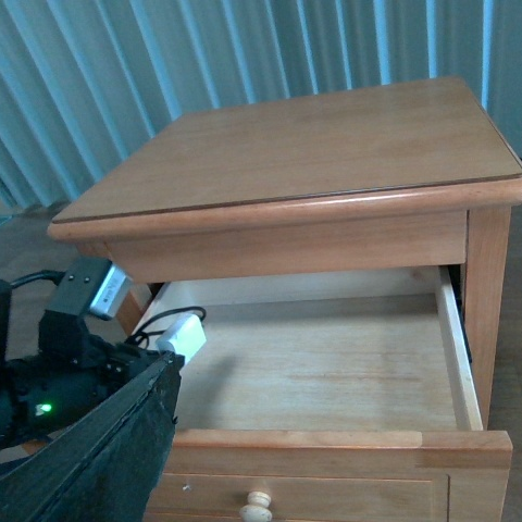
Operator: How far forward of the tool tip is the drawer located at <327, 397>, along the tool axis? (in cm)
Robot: roughly 24.1 cm
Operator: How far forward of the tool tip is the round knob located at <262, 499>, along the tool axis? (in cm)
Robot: roughly 12.1 cm
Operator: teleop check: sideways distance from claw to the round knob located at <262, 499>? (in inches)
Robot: left 1.9 in
